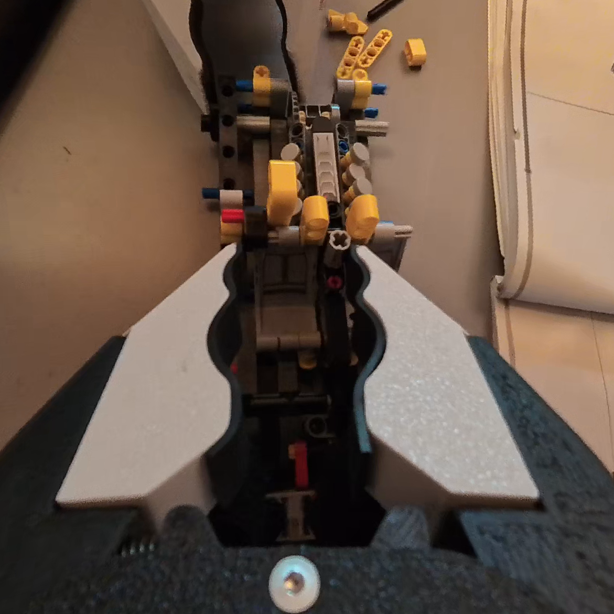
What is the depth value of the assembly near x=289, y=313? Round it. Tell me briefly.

The camera is 6 inches from the assembly near x=289, y=313.

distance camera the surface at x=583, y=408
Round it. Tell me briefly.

Looks like 7 inches.

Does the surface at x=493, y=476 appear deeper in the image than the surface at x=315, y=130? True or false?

False

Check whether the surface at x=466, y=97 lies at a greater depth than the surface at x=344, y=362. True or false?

True

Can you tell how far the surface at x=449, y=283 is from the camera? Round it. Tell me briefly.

Roughly 8 inches from the viewpoint.

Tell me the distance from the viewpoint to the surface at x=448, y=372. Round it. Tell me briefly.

Somewhere near 3 inches.

